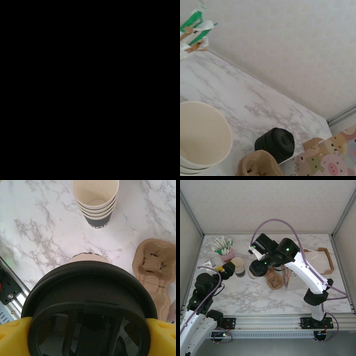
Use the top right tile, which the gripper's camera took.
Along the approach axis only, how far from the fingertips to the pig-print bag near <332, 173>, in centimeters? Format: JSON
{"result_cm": 19.8}
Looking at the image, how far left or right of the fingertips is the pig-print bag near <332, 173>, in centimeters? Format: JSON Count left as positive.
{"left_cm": -14.0}
